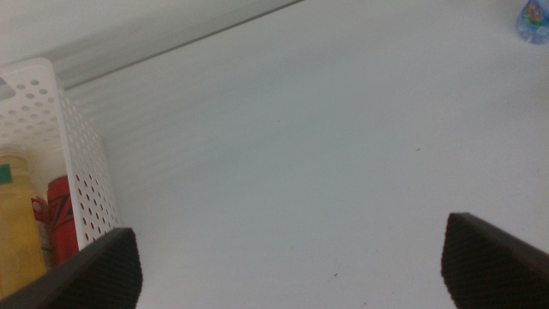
Tell me whether the red can is left or right of the end effector.
left
lateral delta fingertips to the yellow juice bottle
[centimetres] Number only. Count left as positive.
27
Is the yellow juice bottle beyond where the jaws end up after a 30 centimetres advance along their pointing direction? (yes/no)
No.
